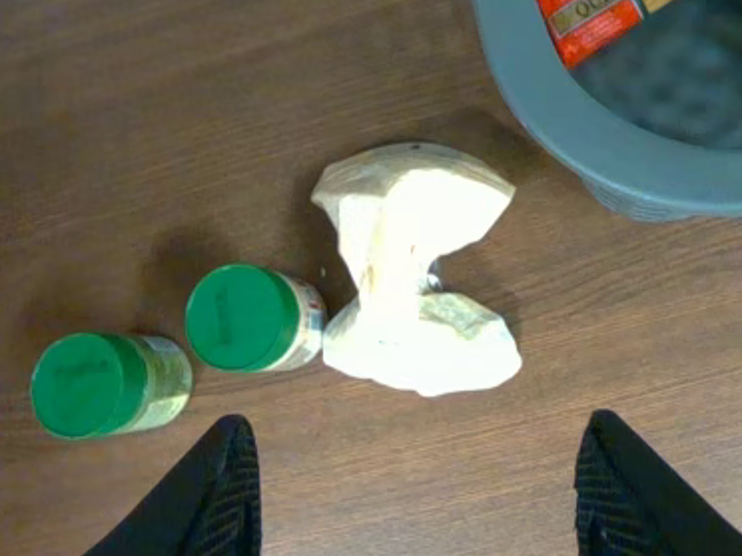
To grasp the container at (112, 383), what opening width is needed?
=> Approx. 6.0cm.
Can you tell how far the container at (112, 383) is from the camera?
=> Approx. 40.0cm.
